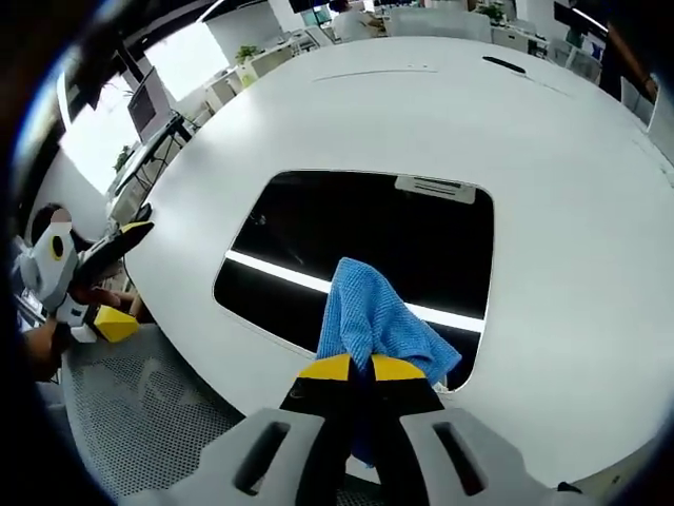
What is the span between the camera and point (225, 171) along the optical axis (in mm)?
300

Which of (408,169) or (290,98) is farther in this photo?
(290,98)

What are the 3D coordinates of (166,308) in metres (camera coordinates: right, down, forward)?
(-0.235, 0.067, 0.206)

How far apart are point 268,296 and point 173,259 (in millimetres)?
203

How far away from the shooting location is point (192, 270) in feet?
0.718

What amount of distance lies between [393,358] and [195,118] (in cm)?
489.3

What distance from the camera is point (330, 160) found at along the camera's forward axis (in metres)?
0.229

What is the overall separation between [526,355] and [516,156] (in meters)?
0.195

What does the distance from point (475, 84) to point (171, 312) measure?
0.585 meters

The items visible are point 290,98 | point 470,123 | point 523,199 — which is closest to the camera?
point 523,199

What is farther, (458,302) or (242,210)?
(242,210)

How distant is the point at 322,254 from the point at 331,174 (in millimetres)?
90

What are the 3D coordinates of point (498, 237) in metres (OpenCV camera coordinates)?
(0.112, -0.014, 0.141)

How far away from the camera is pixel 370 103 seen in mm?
278

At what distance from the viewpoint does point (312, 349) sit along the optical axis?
0.141 metres

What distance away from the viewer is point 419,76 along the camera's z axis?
305 millimetres

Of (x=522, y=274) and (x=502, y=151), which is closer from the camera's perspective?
(x=522, y=274)

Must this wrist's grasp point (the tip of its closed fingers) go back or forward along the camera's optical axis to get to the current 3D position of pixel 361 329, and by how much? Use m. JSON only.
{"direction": "back", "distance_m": 0.023}

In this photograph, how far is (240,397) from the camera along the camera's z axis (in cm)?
13.8

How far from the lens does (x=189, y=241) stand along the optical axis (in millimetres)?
247

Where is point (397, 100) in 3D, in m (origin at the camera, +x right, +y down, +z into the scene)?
(0.071, -0.231, 0.266)

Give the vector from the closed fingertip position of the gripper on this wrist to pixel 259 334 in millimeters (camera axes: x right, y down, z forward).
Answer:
(-84, 8, 32)

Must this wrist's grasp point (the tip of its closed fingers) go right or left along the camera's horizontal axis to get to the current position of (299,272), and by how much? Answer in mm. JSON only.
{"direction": "left", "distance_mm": 51}

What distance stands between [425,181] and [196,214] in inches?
12.24

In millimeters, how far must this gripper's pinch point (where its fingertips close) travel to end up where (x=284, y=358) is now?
66

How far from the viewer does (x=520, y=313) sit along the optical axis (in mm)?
114

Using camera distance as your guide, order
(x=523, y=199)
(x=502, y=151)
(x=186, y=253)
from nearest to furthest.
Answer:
(x=523, y=199), (x=502, y=151), (x=186, y=253)
